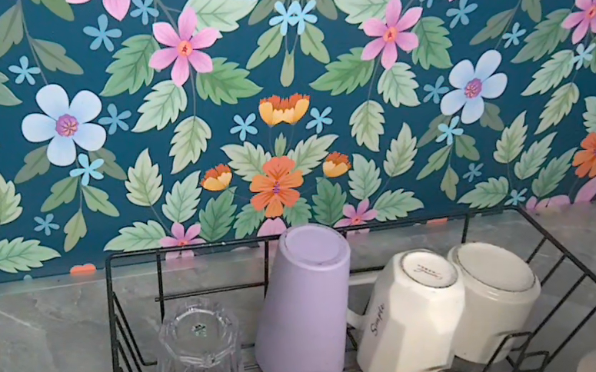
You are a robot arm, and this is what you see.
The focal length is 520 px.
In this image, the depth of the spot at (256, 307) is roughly 60.3 cm.
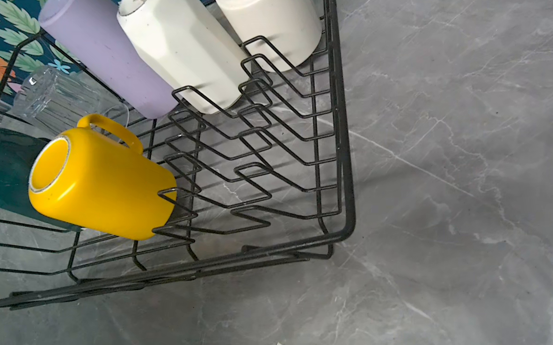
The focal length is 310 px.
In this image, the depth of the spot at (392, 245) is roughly 24.8 cm.
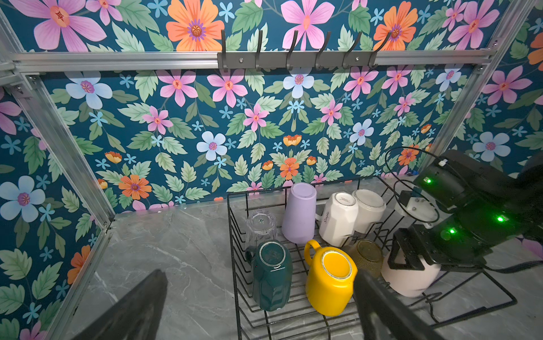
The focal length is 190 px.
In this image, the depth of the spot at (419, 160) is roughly 78.1 cm.
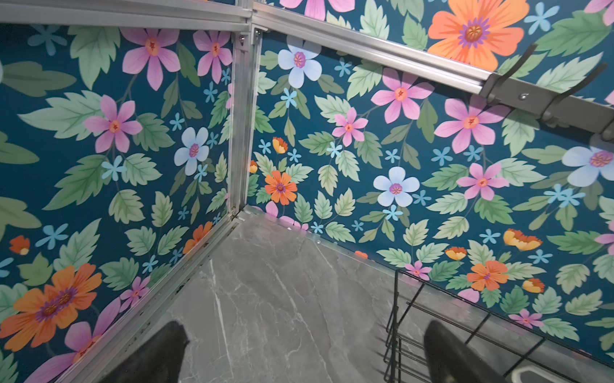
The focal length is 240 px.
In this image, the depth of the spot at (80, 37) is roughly 24.3 cm.
